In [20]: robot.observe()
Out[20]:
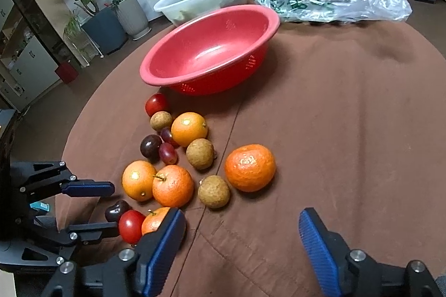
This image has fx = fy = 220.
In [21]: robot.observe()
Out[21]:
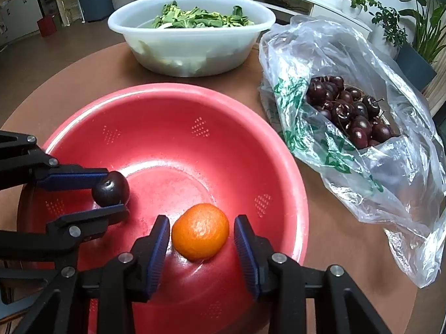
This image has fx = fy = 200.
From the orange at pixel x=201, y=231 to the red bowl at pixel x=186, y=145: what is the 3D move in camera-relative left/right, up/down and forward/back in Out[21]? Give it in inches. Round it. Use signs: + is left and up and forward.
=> [0, 2, 2]
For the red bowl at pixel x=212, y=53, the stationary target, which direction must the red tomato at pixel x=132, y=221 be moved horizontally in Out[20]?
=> right
